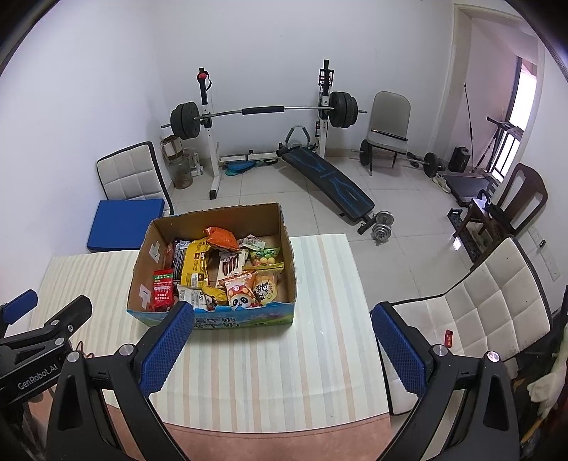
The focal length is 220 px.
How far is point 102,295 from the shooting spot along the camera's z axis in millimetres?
457

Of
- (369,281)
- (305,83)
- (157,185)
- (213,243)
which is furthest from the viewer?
(305,83)

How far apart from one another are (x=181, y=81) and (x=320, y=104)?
3.972 feet

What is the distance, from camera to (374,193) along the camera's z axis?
71.45 inches

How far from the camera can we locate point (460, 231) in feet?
4.649

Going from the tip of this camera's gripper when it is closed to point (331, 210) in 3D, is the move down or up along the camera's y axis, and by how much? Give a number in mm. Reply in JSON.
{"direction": "up", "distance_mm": 259}

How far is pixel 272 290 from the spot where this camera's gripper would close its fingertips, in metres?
0.303

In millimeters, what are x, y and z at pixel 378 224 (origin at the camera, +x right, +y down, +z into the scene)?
(670, -101, 1448)

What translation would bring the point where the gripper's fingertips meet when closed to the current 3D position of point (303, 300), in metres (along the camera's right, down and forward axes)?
(0.042, 0.101, 0.342)

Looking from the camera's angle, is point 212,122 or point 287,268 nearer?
point 287,268

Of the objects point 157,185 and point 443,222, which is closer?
point 157,185

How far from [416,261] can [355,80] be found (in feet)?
5.273

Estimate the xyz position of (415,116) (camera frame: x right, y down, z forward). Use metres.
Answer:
(1.382, -1.284, 1.732)

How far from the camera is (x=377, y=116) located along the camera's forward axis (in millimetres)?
1695

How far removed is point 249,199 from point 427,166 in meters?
1.995

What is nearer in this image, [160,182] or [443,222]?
[160,182]

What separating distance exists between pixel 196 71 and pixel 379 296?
7.205 feet

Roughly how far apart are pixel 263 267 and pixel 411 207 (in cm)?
173.8

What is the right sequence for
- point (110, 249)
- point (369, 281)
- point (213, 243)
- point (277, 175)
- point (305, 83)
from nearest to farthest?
point (213, 243)
point (110, 249)
point (369, 281)
point (305, 83)
point (277, 175)

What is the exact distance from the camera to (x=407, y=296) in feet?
3.920

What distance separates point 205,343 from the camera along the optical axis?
40.0cm

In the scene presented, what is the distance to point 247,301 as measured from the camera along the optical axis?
404mm

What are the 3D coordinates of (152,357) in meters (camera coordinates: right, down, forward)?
(-0.053, 0.048, 0.067)

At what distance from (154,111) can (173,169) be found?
1.998ft

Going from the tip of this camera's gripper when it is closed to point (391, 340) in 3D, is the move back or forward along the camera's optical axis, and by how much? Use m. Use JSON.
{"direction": "back", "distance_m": 0.042}

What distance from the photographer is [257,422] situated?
0.299m

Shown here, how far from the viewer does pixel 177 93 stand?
1.450 meters
